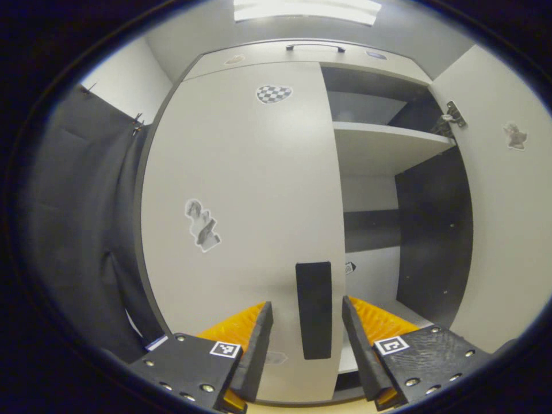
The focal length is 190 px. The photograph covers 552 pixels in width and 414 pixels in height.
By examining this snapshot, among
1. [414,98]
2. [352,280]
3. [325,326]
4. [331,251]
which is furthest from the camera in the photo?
[352,280]

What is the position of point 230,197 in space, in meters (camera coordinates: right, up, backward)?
(-0.058, 0.013, -0.227)

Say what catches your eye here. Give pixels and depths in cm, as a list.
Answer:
- black vertical handle [314, 310]: 16.4 cm

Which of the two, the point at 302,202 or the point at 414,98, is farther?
the point at 414,98

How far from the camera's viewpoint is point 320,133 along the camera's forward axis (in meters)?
0.233

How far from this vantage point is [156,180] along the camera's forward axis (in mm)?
240

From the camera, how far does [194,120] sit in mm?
251

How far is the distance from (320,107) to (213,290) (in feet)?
1.110

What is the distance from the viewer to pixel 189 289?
8.50 inches

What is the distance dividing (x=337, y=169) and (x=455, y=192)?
0.283 metres

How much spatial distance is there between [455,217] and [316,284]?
0.341 m

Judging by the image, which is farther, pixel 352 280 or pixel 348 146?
pixel 352 280

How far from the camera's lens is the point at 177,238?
225mm

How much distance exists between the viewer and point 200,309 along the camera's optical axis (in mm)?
211

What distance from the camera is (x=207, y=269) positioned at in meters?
0.218

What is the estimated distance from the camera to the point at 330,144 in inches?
9.04

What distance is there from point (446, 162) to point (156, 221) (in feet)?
1.831

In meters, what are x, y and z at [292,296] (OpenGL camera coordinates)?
(0.017, -0.128, -0.207)
